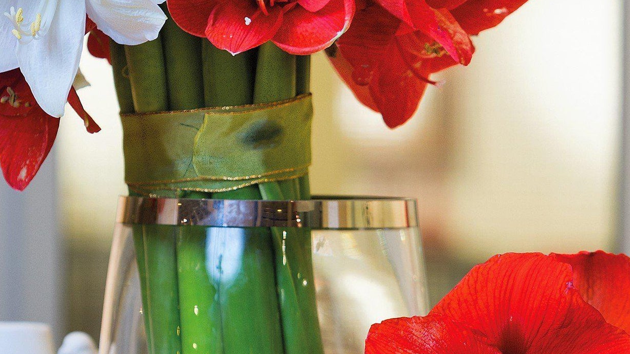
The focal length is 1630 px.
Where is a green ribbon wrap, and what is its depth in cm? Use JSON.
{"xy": [218, 145], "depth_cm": 95.2}
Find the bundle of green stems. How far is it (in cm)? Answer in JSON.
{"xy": [220, 306], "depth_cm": 93.8}
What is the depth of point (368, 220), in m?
0.964
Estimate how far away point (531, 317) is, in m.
0.814
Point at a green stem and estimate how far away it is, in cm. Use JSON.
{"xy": [160, 309], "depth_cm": 95.6}
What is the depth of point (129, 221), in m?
0.978
